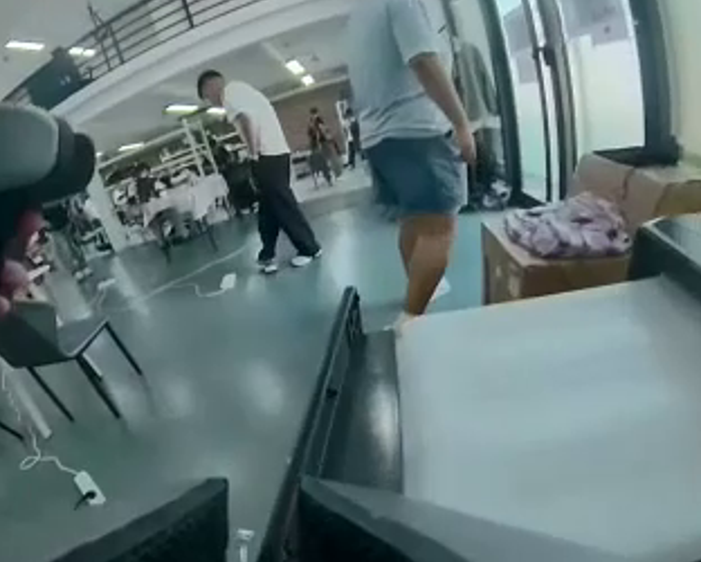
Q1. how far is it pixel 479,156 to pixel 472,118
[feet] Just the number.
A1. 1.1

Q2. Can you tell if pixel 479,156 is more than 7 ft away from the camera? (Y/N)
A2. Y.

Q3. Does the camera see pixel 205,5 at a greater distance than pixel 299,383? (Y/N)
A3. Y.

